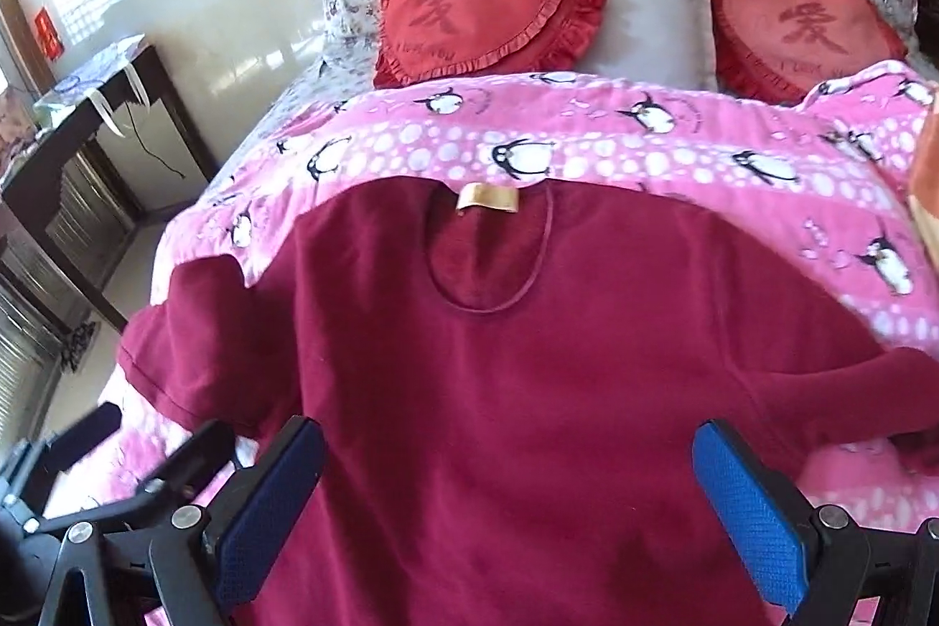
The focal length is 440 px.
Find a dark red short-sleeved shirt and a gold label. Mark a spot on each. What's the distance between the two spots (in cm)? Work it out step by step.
Dark red short-sleeved shirt: pixel (521, 383), depth ≈ 24.7 cm
Gold label: pixel (489, 198), depth ≈ 30.7 cm
Offset in the image plane ≈ 12.0 cm
Depth offset = 30.7 - 24.7 = 6.0 cm
Total distance = √(offset in the image plane² + depth offset²) = √(12.0² + 6.0²) = 13.4 cm
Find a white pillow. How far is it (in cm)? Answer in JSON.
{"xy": [650, 3], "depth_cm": 57.0}
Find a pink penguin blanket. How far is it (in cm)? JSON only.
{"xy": [571, 146], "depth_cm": 34.1}
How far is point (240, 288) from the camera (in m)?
0.301
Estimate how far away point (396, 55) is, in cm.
67.7
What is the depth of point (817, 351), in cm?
20.8
